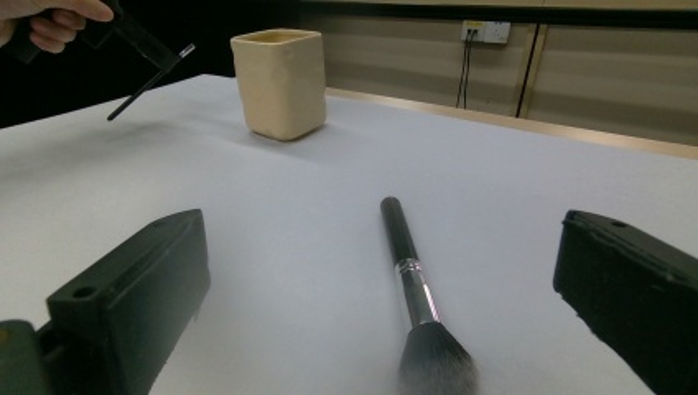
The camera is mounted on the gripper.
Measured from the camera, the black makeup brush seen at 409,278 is 0.208 m away.
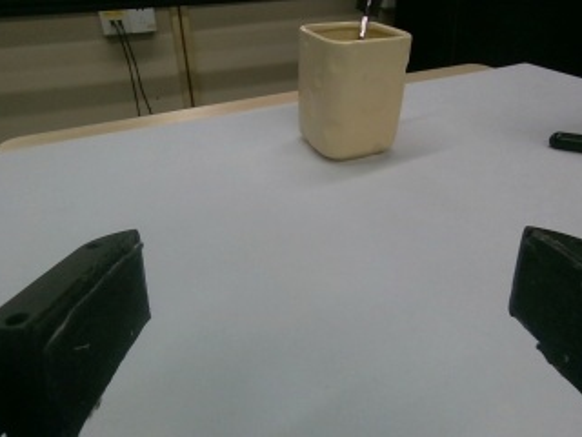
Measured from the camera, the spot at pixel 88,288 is 0.070 m away.
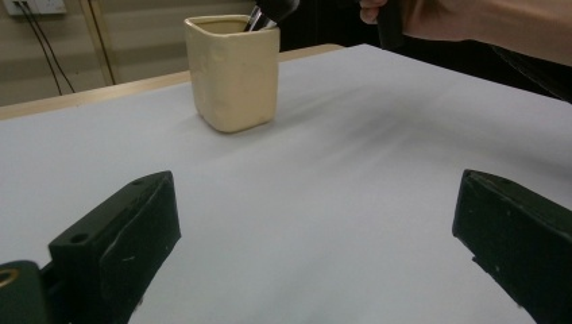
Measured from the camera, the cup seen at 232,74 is 0.290 m away.
